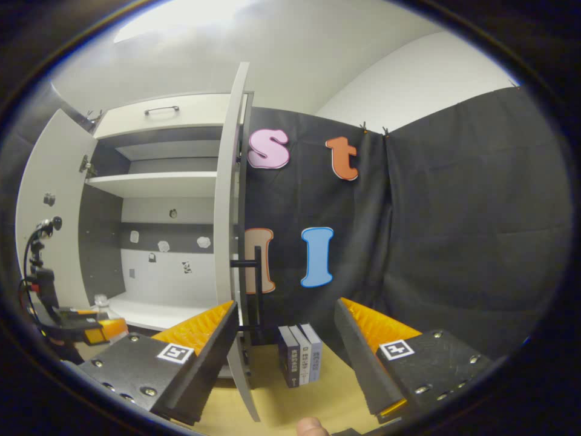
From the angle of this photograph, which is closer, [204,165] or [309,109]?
[204,165]

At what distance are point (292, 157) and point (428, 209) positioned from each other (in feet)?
2.327

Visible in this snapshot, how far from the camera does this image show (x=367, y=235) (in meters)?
0.926

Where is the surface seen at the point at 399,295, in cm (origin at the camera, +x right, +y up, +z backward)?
(57.8, -45.4, -83.1)

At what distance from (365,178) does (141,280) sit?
1191 millimetres

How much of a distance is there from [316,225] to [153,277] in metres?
0.747

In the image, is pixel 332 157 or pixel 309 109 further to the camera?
pixel 309 109

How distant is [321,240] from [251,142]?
607 mm

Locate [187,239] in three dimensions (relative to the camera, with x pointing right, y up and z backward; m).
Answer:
(-0.386, -0.090, -0.655)

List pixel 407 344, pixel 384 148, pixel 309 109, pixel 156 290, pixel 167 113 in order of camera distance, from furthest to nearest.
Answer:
1. pixel 309 109
2. pixel 384 148
3. pixel 156 290
4. pixel 167 113
5. pixel 407 344

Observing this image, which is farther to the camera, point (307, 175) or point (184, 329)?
point (307, 175)

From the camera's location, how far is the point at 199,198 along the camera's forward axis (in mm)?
680

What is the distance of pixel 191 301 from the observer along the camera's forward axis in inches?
24.75

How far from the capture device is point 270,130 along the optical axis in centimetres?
84.7

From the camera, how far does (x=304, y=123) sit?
917 mm

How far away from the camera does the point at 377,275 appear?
3.095 feet

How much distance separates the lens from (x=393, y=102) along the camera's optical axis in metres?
1.022

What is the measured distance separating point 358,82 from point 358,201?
1517 millimetres

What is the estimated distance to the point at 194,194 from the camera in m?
0.613

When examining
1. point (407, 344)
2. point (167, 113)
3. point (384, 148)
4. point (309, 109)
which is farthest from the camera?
point (309, 109)

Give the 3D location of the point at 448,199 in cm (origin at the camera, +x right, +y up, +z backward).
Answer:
(69.8, 9.7, -64.5)

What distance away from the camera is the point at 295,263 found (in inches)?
33.14

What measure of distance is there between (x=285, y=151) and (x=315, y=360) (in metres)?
0.978
